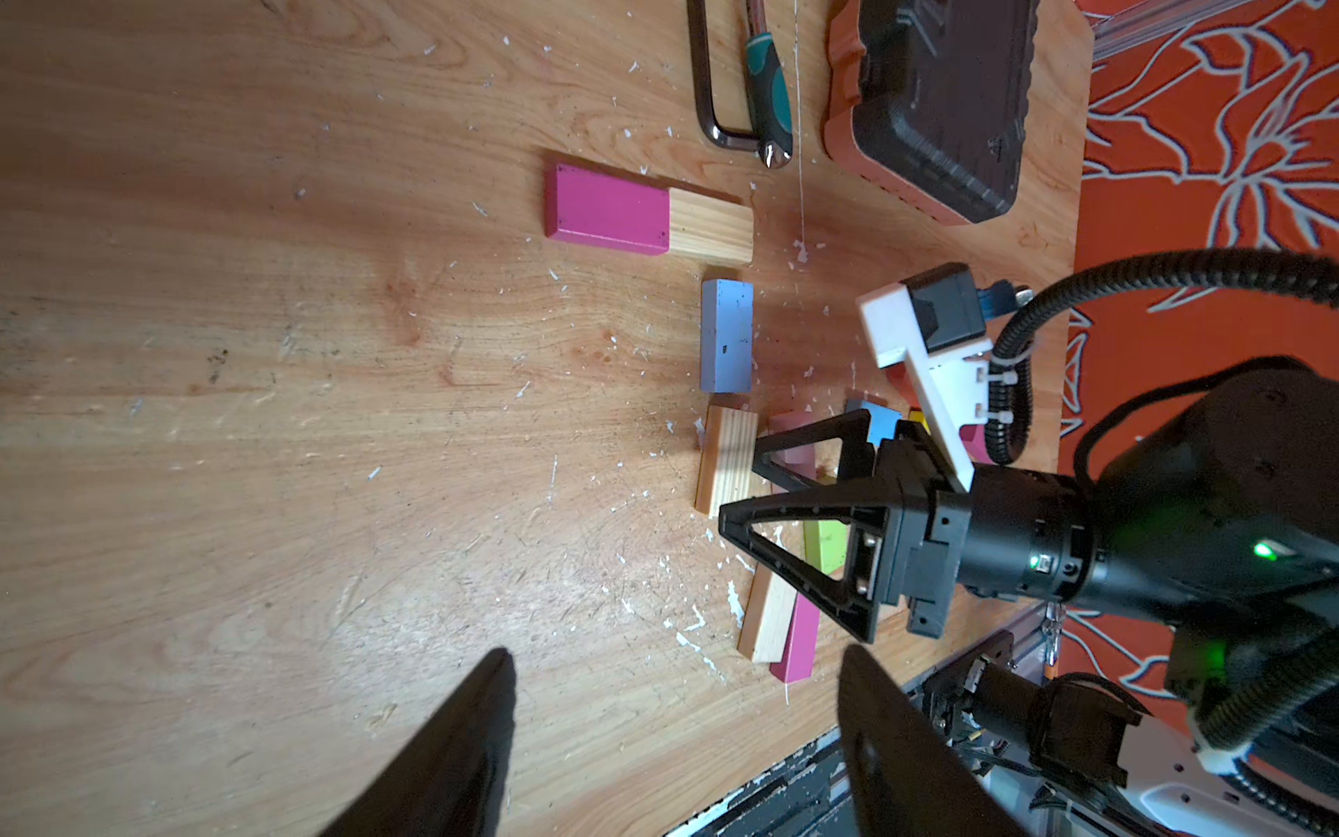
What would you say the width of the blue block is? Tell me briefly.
31 millimeters
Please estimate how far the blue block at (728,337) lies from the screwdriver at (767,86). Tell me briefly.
Estimated: 135 millimeters.
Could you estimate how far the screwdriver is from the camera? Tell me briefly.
Around 267 millimeters.
